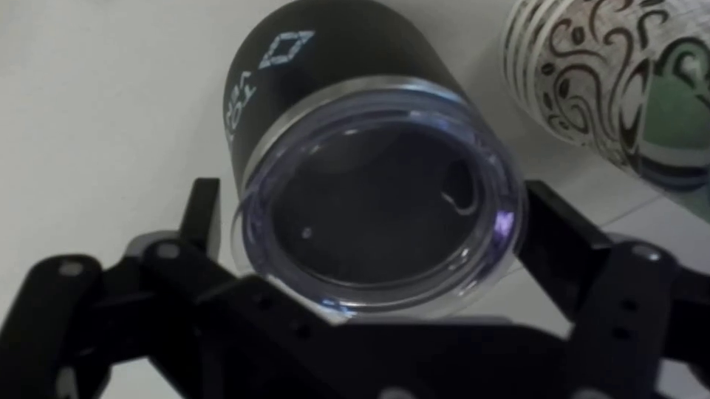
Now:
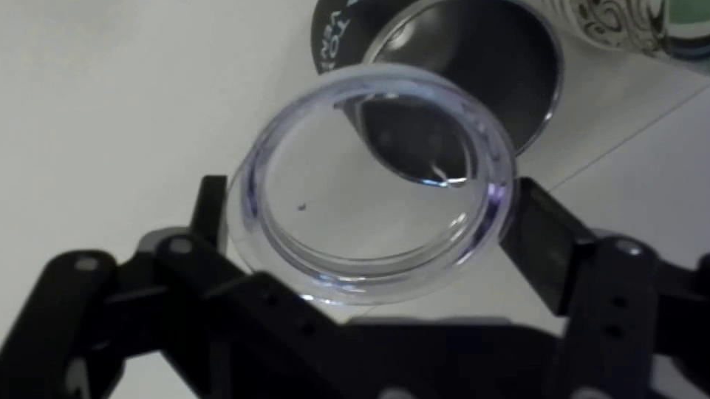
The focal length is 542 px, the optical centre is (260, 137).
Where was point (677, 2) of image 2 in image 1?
[654, 117]
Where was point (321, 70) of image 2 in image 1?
[226, 137]
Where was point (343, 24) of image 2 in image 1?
[249, 91]
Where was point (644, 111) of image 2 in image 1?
[608, 207]
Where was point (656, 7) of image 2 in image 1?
[630, 116]
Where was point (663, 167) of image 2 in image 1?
hidden
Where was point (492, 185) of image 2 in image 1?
moved
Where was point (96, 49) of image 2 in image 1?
out of view
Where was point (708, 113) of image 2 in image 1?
[677, 216]
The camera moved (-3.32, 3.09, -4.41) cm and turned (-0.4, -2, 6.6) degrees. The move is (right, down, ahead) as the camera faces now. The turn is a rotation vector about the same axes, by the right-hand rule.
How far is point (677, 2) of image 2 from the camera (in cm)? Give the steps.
Match in image 1: (654, 117)
Lens distortion: small
Corrected for the turn = (654, 117) rotated by (0.4, 2, -6.6) degrees = (679, 65)
Shift in y = 65 - 2 = 63 px
Pixels from centre = 65 - 137 = -72 px
Depth = (focal length · move down - pixels from centre · move ahead) / shift = (542 · 3.09 - (-72) · (-4.41)) / 63 = (1674.78 - 317.52) / 63 = 1357.26 / 63 = 21.5 cm
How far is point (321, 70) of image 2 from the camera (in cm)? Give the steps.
Match in image 1: (226, 137)
Lens distortion: small
Corrected for the turn = (226, 137) rotated by (0.4, 2, -6.6) degrees = (245, 136)
Shift in x = 245 - 321 = -76 px
Pixels from centre = 245 - 260 = -15 px
Depth = (focal length · move right - pixels from centre · move ahead) / shift = (542 · (-3.32) - (-15) · (-4.41)) / (-76) = (-1799.44 - 66.15) / (-76) = -1865.59 / (-76) = 24.5 cm
